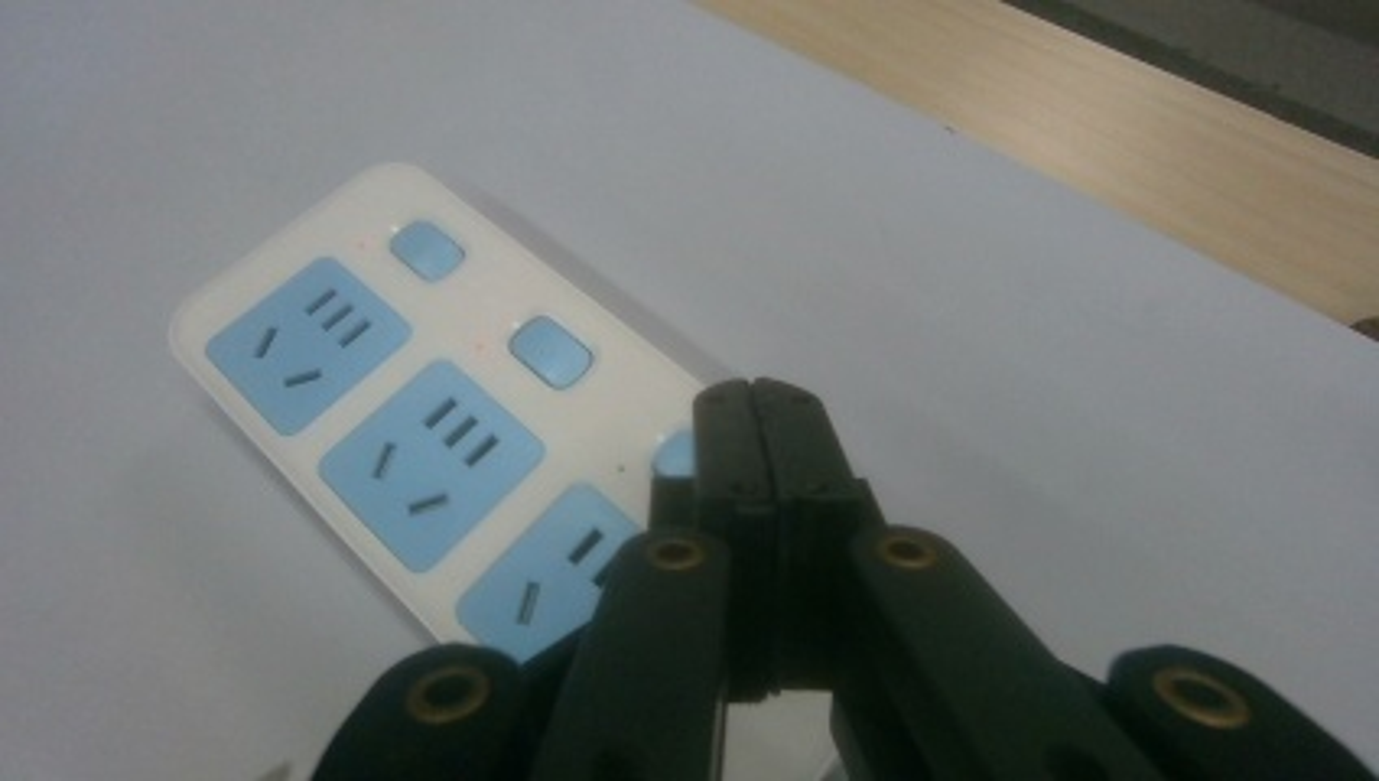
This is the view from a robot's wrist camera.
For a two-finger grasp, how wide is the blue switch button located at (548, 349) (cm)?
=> About 1.1 cm, judging by the image.
